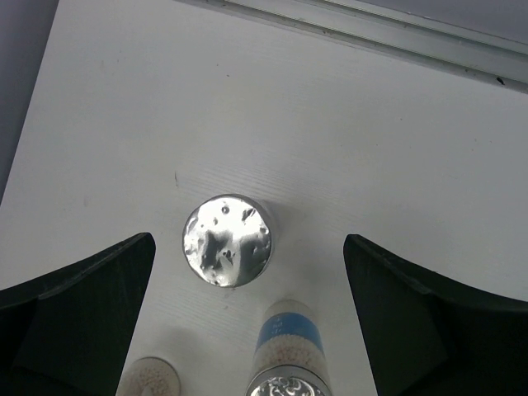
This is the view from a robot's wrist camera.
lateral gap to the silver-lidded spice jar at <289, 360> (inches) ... 1 to the right
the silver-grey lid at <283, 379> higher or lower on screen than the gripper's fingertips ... lower
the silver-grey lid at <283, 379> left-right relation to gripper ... right
